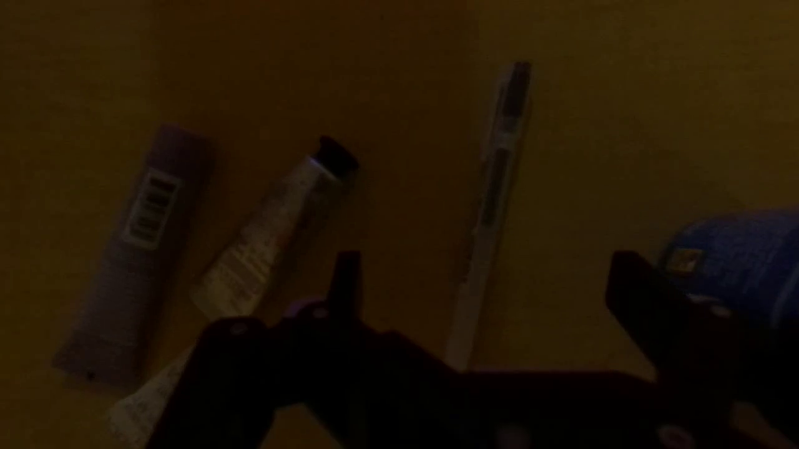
If the image were flipped only top to bottom, which side of the purple tube would the black cap near 331,156 be on, right or left?
Right

Suppose the planner flips the frame vertically. Which side, left or right, holds the purple tube?
Left

